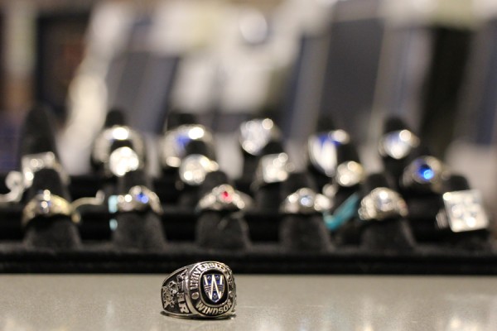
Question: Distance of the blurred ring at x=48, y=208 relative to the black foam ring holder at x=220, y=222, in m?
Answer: About 0.08 m.

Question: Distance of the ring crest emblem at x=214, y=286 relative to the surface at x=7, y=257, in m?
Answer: About 0.15 m.

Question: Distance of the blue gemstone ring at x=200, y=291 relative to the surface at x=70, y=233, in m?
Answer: About 0.14 m.

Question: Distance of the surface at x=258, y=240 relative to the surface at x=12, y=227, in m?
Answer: About 0.12 m.

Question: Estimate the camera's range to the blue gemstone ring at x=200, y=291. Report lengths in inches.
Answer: About 21 in.

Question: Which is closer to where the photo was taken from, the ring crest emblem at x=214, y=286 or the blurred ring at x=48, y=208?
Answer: The ring crest emblem.

